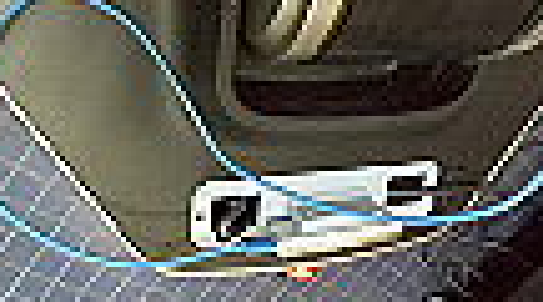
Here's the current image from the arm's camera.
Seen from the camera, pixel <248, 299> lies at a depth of 0.910 meters.
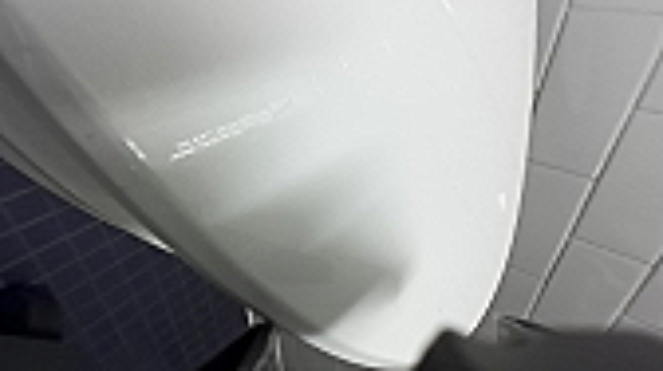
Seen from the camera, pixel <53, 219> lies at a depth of 0.561 meters.
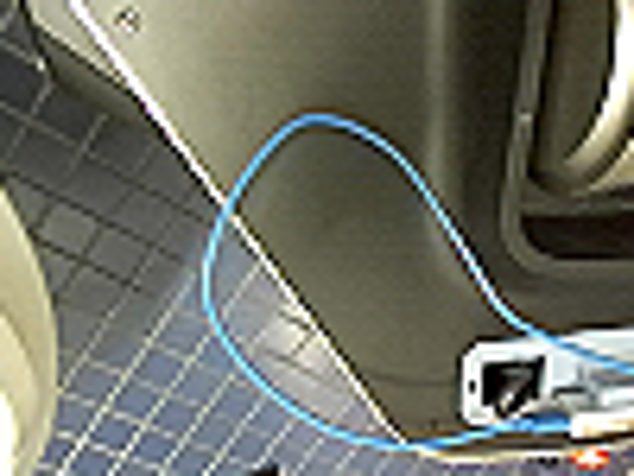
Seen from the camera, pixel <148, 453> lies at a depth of 0.720 meters.
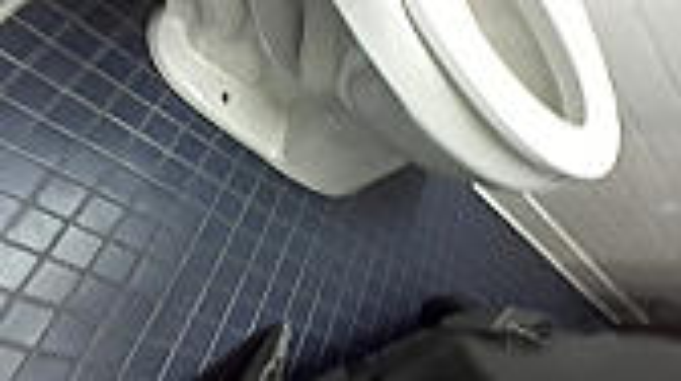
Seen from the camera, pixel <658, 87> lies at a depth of 0.662 meters.
